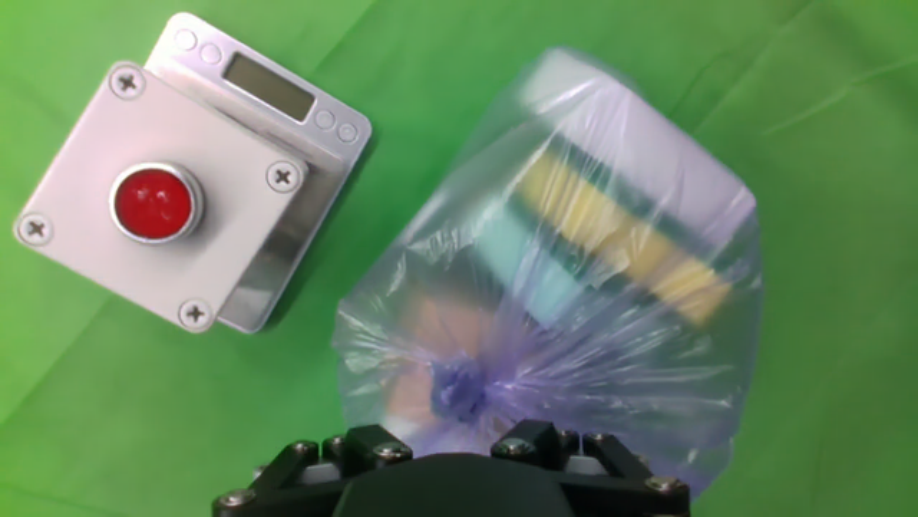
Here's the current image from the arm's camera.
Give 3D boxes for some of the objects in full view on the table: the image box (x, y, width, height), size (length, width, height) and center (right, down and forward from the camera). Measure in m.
1. silver digital scale: [14, 13, 358, 320]; [0.122, 0.104, 0.113]; [-0.108, -0.032, 0.275] m
2. transparent purple plastic bag: [333, 49, 430, 446]; [0.178, 0.176, 0.112]; [0.039, -0.001, 0.309] m

